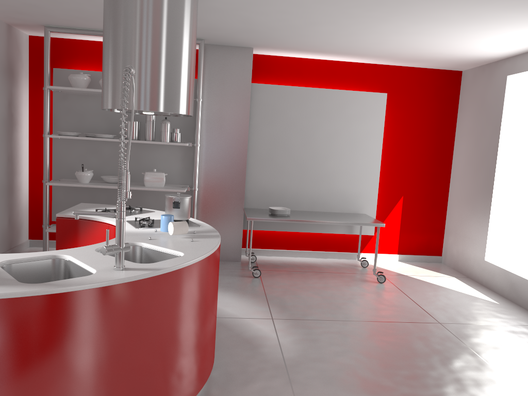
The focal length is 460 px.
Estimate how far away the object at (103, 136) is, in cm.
502.2
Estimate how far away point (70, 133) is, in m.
4.98
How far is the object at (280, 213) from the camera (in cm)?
529.2
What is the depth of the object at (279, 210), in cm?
528.9
